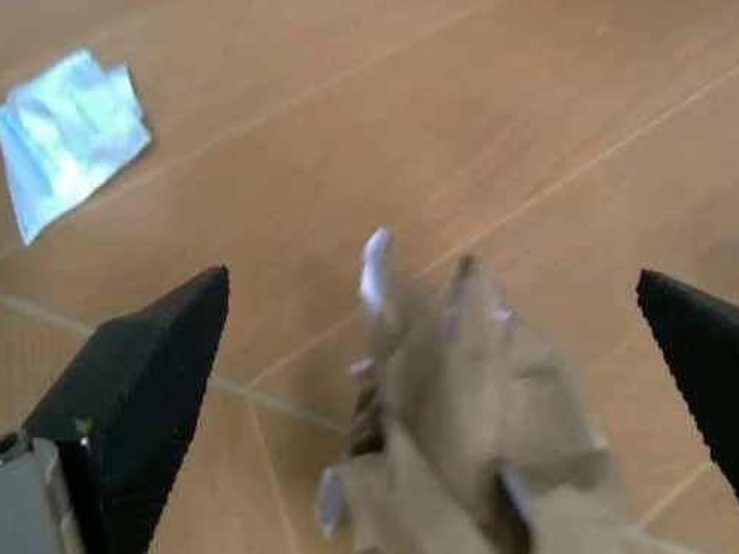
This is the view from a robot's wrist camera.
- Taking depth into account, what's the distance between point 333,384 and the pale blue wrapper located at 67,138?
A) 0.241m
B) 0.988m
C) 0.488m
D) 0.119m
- A)
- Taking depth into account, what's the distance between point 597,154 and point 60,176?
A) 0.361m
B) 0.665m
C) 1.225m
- A)
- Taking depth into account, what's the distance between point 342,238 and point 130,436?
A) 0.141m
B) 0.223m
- B)
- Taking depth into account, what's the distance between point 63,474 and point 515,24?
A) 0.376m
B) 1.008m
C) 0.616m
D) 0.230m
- A)
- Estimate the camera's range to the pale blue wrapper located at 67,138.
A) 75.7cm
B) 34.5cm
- B)
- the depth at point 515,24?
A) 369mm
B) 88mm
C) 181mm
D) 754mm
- A)
